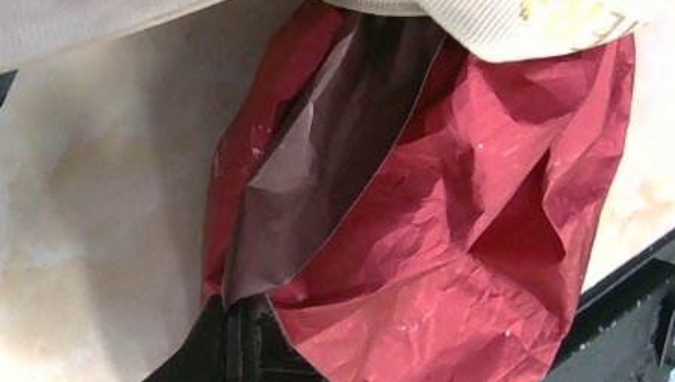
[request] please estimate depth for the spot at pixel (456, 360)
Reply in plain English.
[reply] 18.4 cm, roughly.
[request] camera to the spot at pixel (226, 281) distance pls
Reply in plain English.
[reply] Around 13.2 cm.
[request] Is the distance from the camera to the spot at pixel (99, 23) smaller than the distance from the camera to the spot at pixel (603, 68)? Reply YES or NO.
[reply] YES
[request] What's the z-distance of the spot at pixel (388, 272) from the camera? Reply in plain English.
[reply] It's 14.8 cm away.
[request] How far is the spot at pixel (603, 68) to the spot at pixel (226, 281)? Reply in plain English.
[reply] Straight line: 10.5 cm.
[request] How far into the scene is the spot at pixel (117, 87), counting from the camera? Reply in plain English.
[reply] Its depth is about 15.6 cm.
